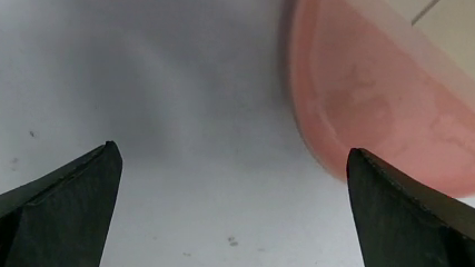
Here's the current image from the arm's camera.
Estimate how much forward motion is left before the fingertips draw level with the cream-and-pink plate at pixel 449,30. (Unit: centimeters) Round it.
5
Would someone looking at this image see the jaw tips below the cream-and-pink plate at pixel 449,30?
yes
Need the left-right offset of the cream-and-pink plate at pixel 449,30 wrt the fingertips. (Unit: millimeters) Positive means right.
85
